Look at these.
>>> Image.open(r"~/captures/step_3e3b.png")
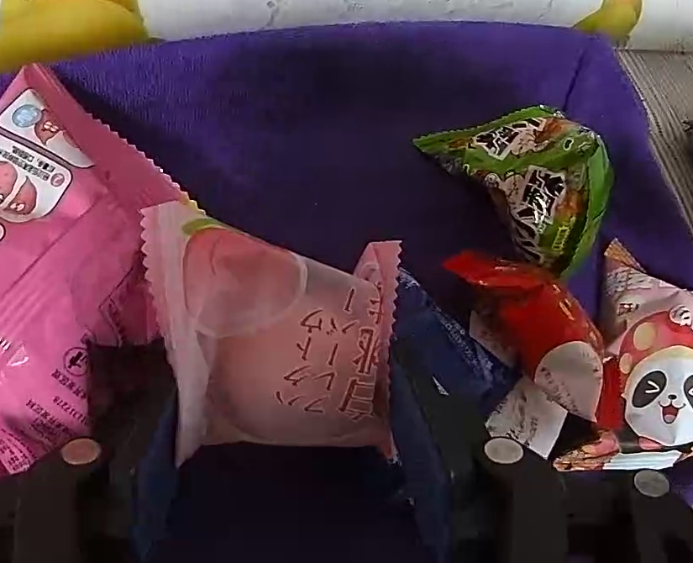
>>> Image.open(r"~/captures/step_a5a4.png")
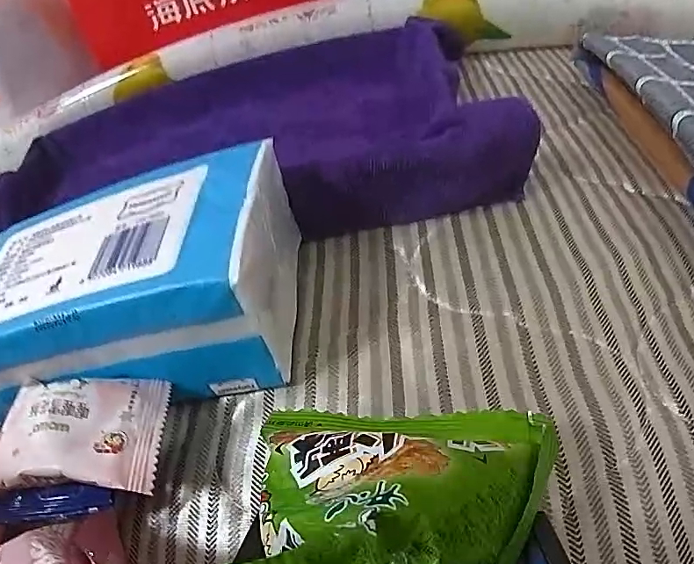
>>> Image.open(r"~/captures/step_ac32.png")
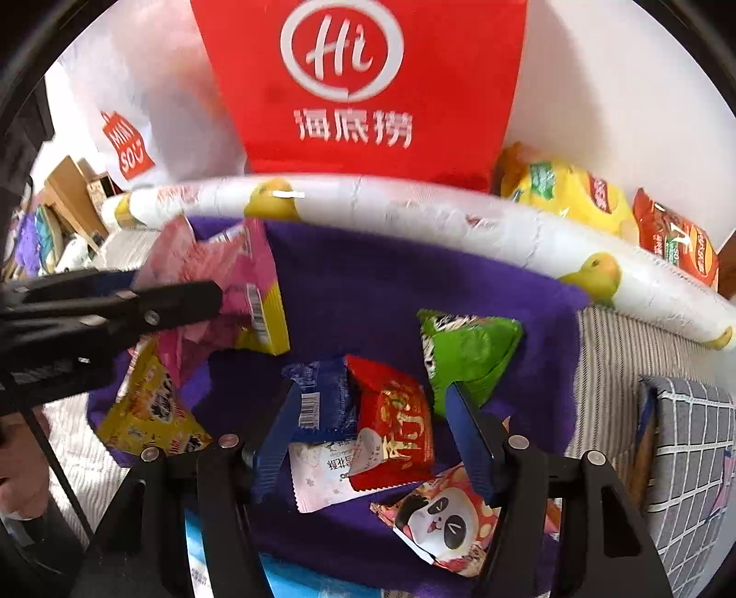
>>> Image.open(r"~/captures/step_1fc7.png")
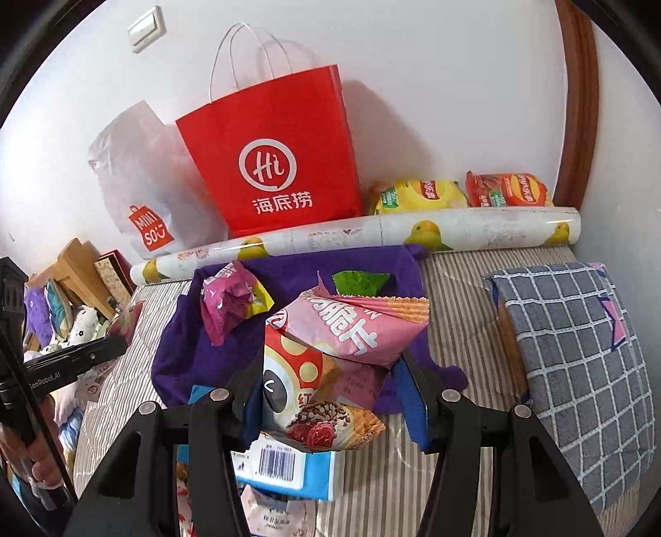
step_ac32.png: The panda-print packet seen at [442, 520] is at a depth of 9.8 centimeters.
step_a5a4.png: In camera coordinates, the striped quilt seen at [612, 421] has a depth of 15.5 centimeters.
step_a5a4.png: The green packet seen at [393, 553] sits 7.7 centimeters from the camera.
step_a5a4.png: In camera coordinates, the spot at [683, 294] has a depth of 18.6 centimeters.
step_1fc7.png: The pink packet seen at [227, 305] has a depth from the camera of 29.7 centimeters.
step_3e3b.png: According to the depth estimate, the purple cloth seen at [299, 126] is 17.6 centimeters from the camera.
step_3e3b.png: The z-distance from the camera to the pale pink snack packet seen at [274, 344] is 10.5 centimeters.
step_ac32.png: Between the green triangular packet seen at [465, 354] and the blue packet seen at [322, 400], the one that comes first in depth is the green triangular packet.
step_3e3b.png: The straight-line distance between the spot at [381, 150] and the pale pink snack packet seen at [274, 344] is 10.8 centimeters.
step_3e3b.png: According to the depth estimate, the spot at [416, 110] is 19.3 centimeters from the camera.
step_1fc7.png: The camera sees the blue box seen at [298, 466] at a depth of 15.5 centimeters.
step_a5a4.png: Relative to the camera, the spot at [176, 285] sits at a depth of 16.2 centimeters.
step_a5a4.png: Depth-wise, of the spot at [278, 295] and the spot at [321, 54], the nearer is the spot at [278, 295].
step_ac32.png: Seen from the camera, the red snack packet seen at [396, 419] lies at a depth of 12.5 centimeters.
